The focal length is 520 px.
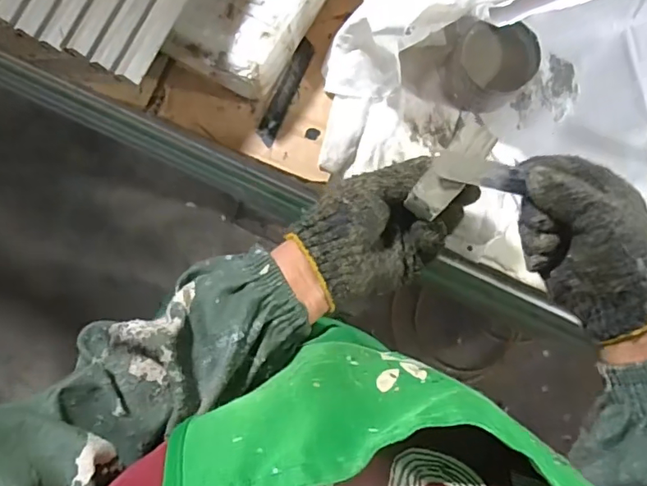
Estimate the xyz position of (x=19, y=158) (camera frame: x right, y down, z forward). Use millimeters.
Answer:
(-803, -222, 1375)

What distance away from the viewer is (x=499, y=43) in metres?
0.417

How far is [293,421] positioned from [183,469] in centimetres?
4.6

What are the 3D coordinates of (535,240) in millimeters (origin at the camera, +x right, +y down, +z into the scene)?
(142, -1, 349)

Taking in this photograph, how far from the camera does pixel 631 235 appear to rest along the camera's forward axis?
1.006 feet

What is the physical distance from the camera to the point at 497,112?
0.457 metres

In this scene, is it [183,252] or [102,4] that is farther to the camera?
[183,252]

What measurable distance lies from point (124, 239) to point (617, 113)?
1174 mm

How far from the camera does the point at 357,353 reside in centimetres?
28.6

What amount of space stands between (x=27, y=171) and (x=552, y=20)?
4.441 feet

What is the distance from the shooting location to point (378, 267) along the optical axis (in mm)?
358

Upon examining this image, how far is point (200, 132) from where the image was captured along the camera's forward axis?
436 millimetres

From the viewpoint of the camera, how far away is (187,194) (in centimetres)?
134.9

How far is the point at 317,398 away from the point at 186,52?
0.289m

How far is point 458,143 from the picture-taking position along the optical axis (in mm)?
348

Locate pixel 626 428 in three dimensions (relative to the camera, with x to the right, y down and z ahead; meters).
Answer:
(0.188, 0.115, 0.324)

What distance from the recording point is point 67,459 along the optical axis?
0.241 meters

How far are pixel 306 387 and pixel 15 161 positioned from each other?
4.653ft

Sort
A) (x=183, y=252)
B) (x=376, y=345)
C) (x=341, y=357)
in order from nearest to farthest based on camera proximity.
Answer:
(x=341, y=357), (x=376, y=345), (x=183, y=252)

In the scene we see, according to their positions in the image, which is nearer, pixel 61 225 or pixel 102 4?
pixel 102 4

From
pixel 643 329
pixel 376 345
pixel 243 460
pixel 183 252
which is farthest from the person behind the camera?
pixel 183 252

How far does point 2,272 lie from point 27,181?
0.245 m
